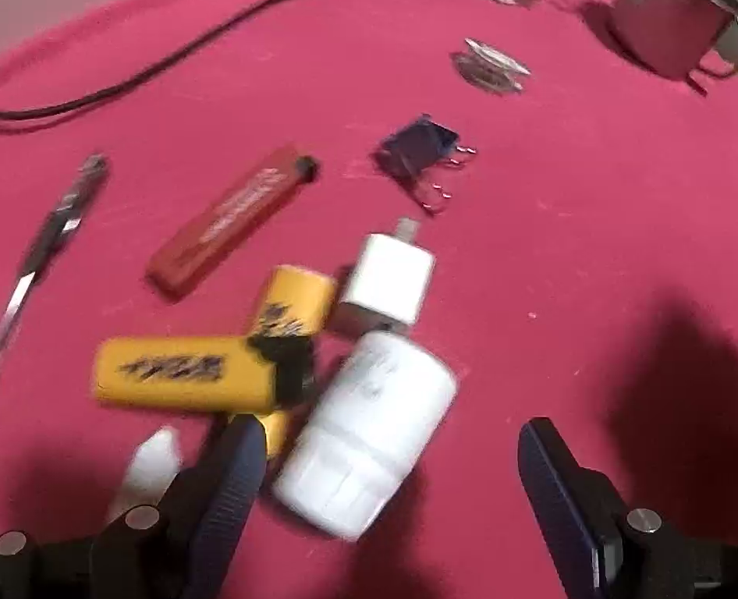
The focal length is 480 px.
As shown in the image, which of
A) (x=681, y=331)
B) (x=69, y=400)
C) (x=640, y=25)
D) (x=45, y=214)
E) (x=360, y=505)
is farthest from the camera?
(x=640, y=25)

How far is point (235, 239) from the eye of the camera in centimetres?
18.0

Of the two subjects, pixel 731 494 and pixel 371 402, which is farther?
pixel 731 494

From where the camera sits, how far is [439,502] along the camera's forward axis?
0.162 metres

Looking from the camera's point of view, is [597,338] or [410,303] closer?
[410,303]

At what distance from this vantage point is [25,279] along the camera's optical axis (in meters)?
0.158

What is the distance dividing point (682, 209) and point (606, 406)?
14.6 cm

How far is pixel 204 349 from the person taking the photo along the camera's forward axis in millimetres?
148

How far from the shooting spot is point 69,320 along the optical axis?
0.162m

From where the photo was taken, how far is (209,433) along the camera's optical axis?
15.8 cm

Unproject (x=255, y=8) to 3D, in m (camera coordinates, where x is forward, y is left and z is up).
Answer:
(0.243, 0.069, 0.173)

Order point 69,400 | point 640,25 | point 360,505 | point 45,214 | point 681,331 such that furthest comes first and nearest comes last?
1. point 640,25
2. point 681,331
3. point 45,214
4. point 69,400
5. point 360,505

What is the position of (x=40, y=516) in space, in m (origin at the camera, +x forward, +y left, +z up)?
(0.132, 0.121, -0.078)

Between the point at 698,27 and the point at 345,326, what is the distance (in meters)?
0.333

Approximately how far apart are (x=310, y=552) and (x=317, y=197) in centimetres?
14.1

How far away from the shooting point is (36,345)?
0.156 metres

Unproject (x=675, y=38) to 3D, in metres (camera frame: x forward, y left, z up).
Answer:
(0.266, -0.225, 0.197)

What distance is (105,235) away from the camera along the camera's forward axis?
17.8cm

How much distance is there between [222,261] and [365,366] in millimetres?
77

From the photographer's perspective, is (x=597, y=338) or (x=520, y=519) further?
(x=597, y=338)

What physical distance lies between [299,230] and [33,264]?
113 mm

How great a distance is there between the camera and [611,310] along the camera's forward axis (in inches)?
8.29

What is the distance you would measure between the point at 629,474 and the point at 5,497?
0.257 meters
